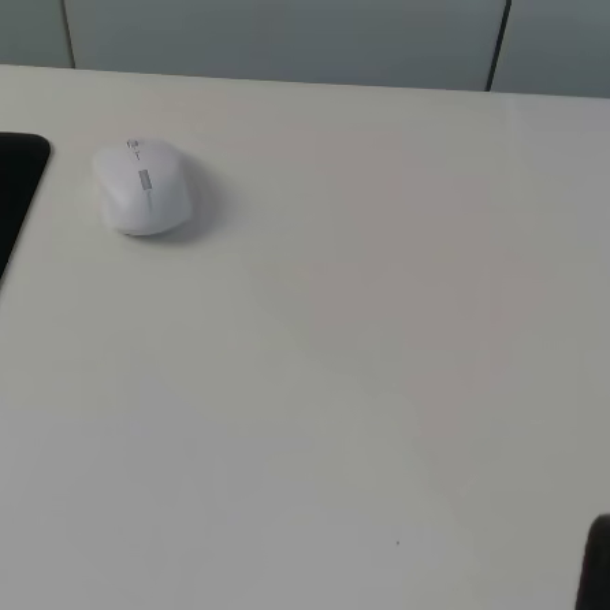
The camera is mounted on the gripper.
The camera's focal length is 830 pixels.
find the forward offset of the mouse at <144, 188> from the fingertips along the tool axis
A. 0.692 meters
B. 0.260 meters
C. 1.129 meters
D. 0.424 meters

D

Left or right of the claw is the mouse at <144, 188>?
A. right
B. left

B

